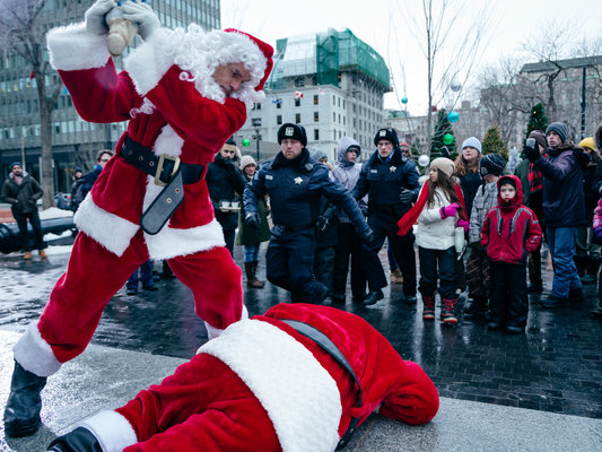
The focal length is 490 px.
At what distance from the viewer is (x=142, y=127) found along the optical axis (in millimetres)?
2426

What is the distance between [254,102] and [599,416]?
8.67ft

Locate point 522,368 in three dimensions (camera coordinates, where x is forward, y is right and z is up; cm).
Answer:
(366, 163, -105)

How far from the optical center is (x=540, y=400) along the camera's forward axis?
3091 mm

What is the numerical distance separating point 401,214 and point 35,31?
19.4 m

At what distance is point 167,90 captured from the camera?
2079mm

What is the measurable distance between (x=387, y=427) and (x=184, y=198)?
1538mm

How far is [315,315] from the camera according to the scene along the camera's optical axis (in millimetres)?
2120

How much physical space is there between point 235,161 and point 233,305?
4.69m

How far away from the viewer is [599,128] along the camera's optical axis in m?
5.50

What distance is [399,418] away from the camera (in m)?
2.49

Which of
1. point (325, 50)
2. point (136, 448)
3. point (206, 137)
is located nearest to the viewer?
point (136, 448)

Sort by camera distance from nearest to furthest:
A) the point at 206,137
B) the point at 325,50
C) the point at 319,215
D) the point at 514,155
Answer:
the point at 206,137, the point at 319,215, the point at 514,155, the point at 325,50

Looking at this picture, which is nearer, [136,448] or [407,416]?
[136,448]

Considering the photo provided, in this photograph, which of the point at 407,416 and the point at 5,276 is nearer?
the point at 407,416

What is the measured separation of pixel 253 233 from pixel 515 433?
5.16 meters

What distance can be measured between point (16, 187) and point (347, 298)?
7.24 metres

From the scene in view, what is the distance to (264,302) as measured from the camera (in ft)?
19.4

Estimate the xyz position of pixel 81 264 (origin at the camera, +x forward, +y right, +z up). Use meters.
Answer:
(2.41, -1.08, -0.19)

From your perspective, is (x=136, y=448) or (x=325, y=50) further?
(x=325, y=50)

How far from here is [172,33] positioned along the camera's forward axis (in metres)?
2.15

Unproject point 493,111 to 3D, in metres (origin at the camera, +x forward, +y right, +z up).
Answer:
(33.86, 13.11, 7.83)

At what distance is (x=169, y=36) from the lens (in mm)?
2089
